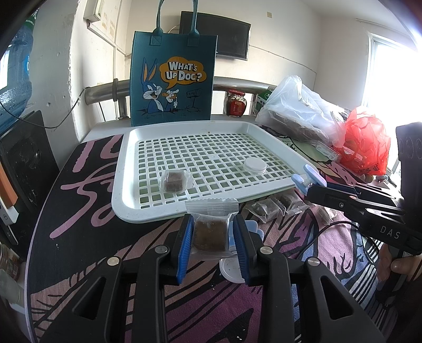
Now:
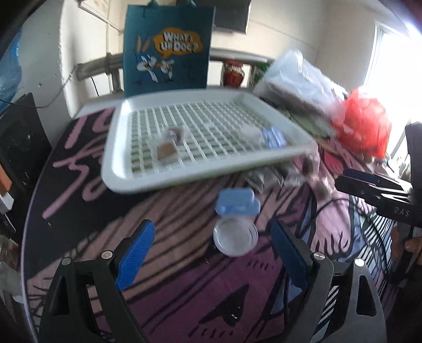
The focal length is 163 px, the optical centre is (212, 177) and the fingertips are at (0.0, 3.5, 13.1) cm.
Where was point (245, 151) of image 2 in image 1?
[249, 182]
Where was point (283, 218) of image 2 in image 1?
[286, 246]
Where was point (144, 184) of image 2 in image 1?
[151, 214]
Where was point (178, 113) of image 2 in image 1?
[184, 144]
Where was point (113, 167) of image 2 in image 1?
[121, 196]
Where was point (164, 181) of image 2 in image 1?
[171, 213]
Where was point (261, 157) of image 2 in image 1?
[265, 187]
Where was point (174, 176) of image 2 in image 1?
[180, 207]
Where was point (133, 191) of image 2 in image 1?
[140, 220]
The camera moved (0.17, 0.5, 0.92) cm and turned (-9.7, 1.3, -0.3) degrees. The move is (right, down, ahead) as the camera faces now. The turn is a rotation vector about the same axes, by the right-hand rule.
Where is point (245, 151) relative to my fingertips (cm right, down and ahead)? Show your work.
Match in image 1: (249, 182)
Lens distortion: small
Corrected for the turn = (249, 182) rotated by (9.7, -1.3, 0.3) degrees = (245, 154)
Disparity in y = 154 - 151 = 3 px, too small to triangulate
Depth by eye ≈ 22.6 cm
Right of the camera = (x - centre x) × depth / focal length = (245 - 212) × 22.6 / 163 = 4.6 cm
Down from the camera = (y - centre y) × depth / focal length = (151 - 177) × 22.6 / 163 = -3.6 cm
Offset = (right, down, depth) - fingertips = (4.6, -3.6, 22.6) - (0.0, 3.5, 13.1) = (4.6, -7.1, 9.5) cm
Between the fingers? no
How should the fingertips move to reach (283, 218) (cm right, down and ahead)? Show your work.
Match in image 1: (286, 246)
Lens distortion: too large to triangulate
Depth by eye ≈ 16.8 cm
Right of the camera ≈ 8.2 cm
Down from the camera ≈ 4.8 cm
Offset = (right, down, depth) - fingertips = (8.2, 4.8, 16.8) - (0.0, 3.5, 13.1) = (8.2, 1.3, 3.7) cm
Between the fingers? no
